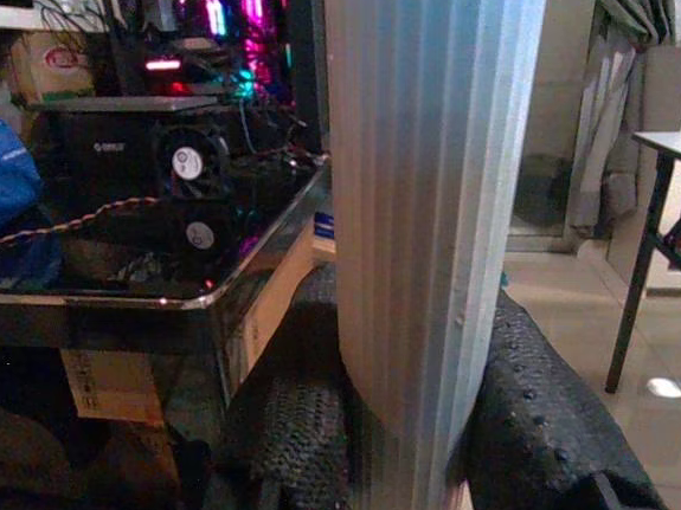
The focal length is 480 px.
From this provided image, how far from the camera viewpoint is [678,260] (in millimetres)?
970

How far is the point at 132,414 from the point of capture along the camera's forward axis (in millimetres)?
723

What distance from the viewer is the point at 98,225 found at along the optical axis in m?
0.718

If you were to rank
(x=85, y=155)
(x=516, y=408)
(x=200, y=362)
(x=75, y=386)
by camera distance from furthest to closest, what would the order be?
(x=85, y=155) > (x=75, y=386) > (x=200, y=362) > (x=516, y=408)

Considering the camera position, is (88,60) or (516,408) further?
(88,60)

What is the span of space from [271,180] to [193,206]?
14.8cm

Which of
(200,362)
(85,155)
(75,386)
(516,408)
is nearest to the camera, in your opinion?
(516,408)

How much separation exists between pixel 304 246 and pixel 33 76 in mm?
645

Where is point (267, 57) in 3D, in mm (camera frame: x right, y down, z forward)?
(-162, -438, 1063)

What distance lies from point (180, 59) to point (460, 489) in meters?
1.155

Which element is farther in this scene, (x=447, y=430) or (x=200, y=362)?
(x=200, y=362)

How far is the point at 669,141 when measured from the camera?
0.987 meters

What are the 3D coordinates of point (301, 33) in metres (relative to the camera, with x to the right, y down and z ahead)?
(-0.073, -0.417, 0.900)

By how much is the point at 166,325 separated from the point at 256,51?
30.34 inches

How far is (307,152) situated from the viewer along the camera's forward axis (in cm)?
96.4

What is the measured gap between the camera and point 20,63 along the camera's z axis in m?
0.967

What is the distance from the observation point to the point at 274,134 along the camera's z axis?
3.160 feet

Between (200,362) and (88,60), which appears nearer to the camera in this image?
(200,362)

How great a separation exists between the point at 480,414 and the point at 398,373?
0.013m

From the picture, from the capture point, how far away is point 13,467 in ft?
2.854

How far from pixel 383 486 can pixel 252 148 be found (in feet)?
3.121

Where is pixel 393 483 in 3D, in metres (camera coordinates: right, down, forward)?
(0.008, 0.034, 0.071)

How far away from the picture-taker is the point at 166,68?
1.051 meters
